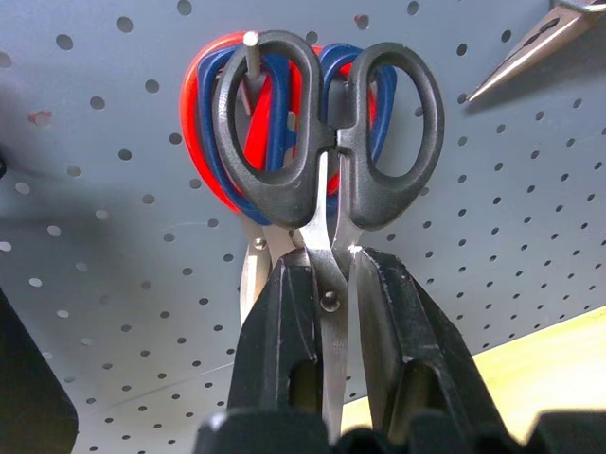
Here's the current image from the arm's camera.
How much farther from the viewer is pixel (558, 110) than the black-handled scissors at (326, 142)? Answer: By about 111 millimetres.
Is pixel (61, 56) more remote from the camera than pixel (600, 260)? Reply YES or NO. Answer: NO
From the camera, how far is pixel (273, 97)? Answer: The depth is 123 millimetres.
